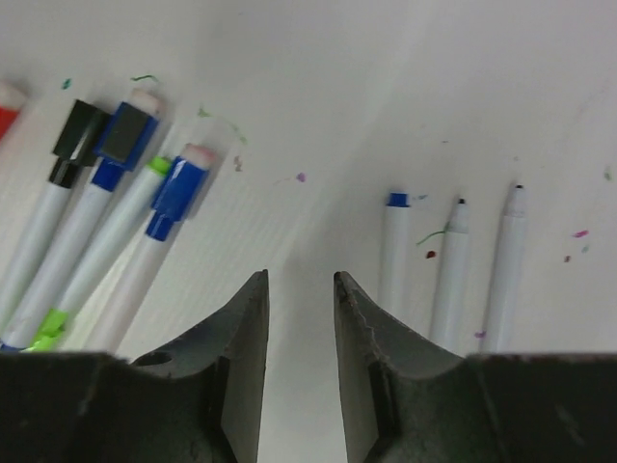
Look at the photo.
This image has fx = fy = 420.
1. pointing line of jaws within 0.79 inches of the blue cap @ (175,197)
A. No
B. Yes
A. No
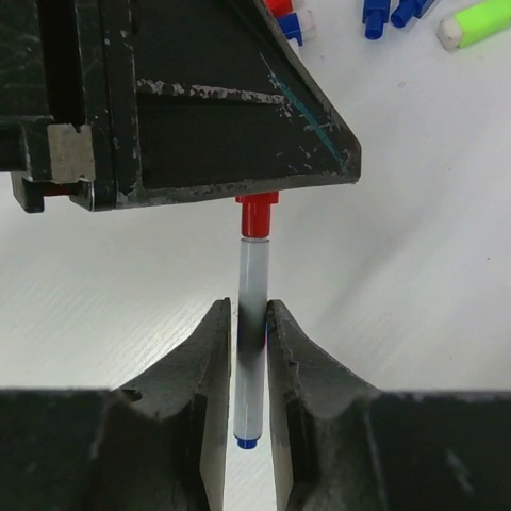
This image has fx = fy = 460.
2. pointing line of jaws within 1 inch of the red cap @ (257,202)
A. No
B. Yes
A. No
